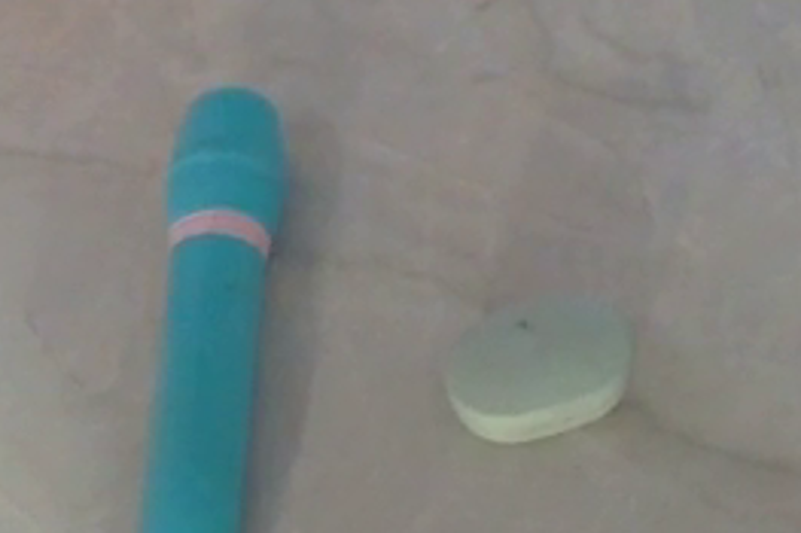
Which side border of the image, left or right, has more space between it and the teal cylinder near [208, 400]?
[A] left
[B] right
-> B
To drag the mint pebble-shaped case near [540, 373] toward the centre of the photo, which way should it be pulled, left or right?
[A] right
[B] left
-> B
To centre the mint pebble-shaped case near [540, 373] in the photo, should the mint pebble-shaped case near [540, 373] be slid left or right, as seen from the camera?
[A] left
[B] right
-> A
